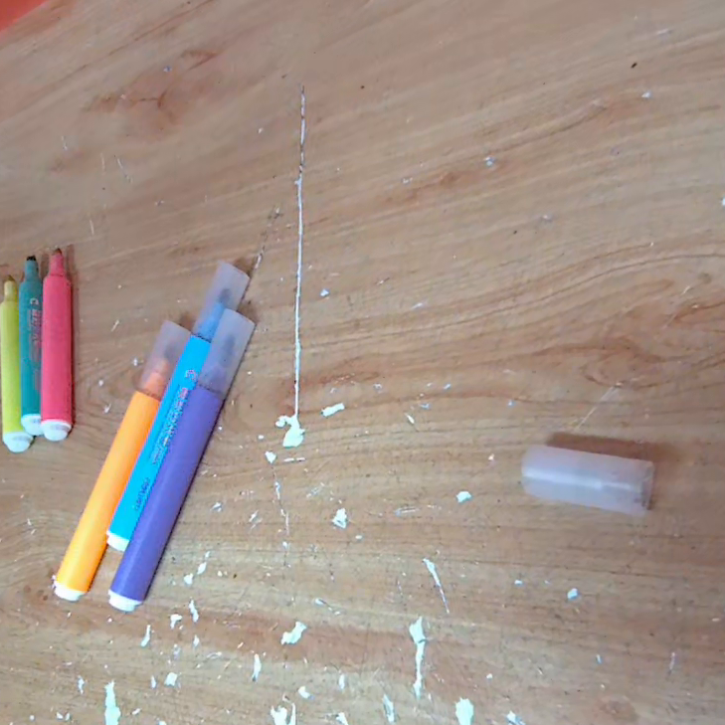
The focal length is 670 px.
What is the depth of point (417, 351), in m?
0.259
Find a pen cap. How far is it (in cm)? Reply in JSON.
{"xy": [594, 479], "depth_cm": 19.8}
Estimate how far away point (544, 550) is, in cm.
21.3
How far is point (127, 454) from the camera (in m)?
0.316
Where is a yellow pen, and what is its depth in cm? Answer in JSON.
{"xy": [17, 434], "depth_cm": 37.8}
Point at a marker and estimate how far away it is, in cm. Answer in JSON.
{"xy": [196, 426], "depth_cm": 29.9}
